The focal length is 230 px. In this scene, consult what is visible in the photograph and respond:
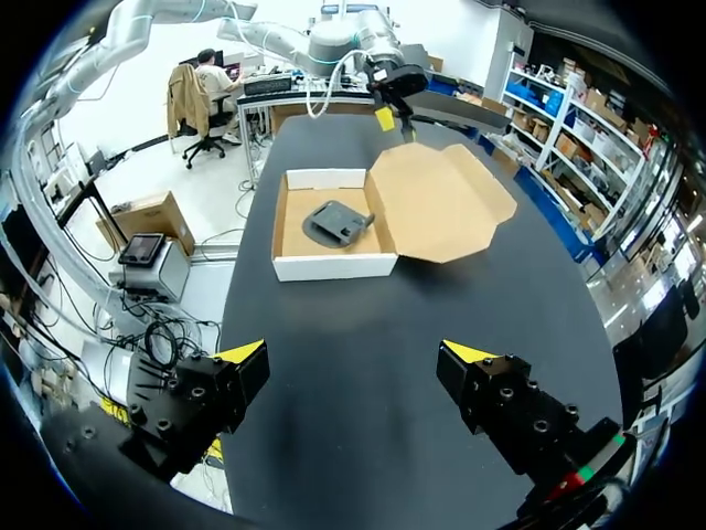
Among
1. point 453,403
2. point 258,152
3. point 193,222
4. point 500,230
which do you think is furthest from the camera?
point 258,152

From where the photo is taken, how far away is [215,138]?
6.369 feet

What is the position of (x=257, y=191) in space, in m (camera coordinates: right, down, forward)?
(-0.178, -0.134, 0.382)

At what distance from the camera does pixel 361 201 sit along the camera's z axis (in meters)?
0.39

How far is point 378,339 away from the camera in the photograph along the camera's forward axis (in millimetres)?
243

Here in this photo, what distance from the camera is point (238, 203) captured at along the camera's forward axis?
1.51 meters

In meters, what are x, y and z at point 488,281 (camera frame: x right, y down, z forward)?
(0.199, 0.023, 0.309)

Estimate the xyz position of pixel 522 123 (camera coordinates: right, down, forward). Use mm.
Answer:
(2199, -1879, 2037)

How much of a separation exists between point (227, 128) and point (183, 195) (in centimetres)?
106.8

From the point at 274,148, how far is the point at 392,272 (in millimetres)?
435

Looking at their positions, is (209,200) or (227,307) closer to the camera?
(227,307)

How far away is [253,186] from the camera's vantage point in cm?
160.9

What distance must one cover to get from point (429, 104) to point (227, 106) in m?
1.98

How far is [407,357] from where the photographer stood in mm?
233

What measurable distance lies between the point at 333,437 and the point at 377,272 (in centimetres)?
19.7

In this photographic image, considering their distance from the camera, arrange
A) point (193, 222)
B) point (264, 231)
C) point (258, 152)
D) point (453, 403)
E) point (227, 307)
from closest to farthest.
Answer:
1. point (453, 403)
2. point (227, 307)
3. point (264, 231)
4. point (193, 222)
5. point (258, 152)

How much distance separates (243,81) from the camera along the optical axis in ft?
3.27

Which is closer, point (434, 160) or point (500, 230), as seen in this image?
point (434, 160)

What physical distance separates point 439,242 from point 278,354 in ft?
0.72

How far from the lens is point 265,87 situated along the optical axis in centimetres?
106.1

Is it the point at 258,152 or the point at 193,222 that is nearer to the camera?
the point at 193,222

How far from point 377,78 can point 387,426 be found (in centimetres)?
55.3

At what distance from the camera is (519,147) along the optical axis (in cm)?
220.5
